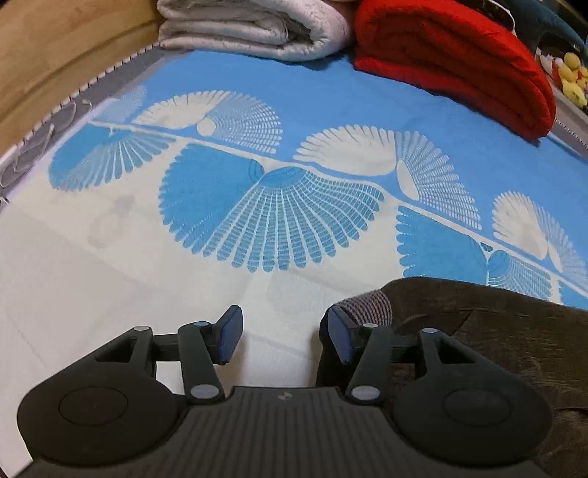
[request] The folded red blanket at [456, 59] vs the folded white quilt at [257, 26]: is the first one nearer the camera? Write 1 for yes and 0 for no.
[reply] 1
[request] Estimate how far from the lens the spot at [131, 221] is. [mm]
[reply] Approximately 289 millimetres
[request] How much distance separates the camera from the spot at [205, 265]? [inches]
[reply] Approximately 10.4 inches
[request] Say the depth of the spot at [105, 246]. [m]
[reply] Approximately 0.269 metres
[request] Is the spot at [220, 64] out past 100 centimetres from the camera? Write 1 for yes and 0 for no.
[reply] 0
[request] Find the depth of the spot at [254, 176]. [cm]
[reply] Approximately 33.3 centimetres
